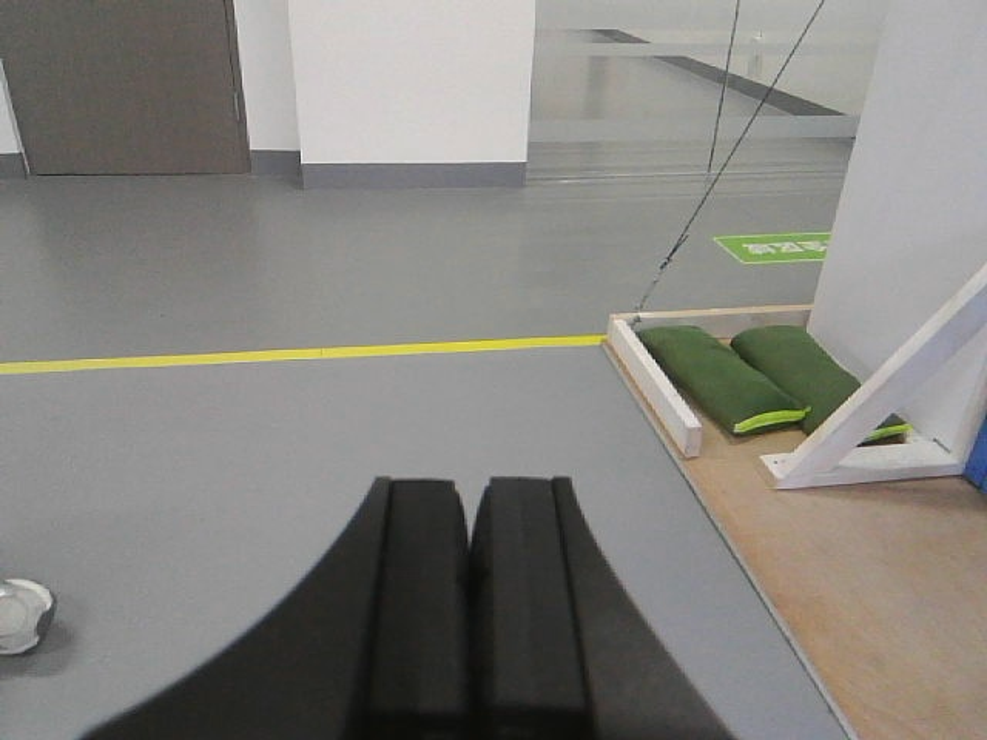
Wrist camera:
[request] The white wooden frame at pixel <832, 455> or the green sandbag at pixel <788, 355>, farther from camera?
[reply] green sandbag
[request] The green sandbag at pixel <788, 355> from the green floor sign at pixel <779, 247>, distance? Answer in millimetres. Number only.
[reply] 1032
